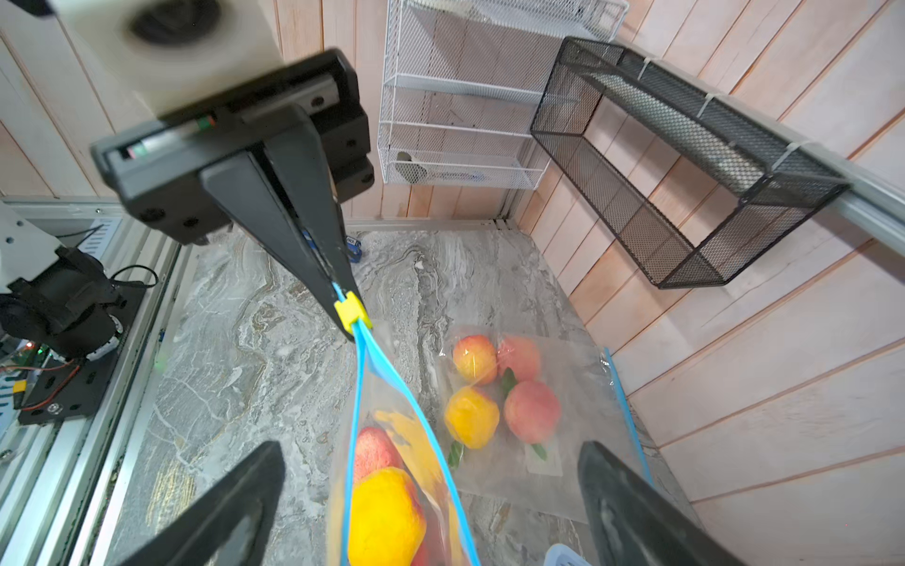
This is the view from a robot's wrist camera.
The pink-red peach at (532, 411) is positioned to the gripper's right.
For the fingertips to be even with the pink-red peach at (532, 411), the arm must advance 25.3 cm.
